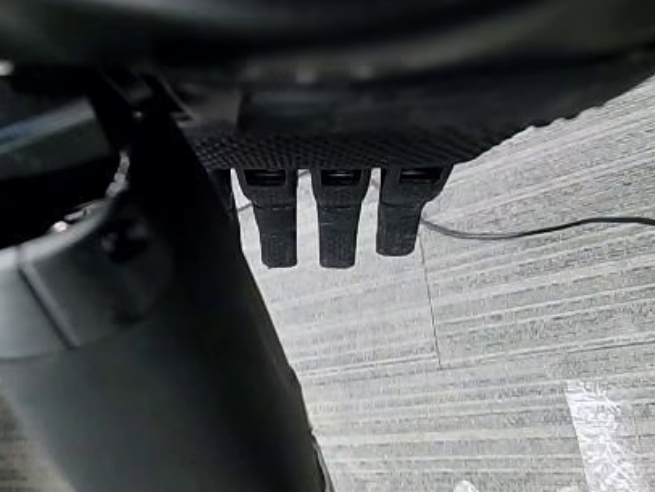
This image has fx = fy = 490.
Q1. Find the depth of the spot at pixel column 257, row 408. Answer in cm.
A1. 5.8

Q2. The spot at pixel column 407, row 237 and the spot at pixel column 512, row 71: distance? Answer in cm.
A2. 11.6

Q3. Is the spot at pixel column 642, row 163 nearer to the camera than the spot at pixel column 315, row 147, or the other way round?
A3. spot at pixel column 315, row 147

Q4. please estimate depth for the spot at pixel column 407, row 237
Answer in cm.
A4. 17.0

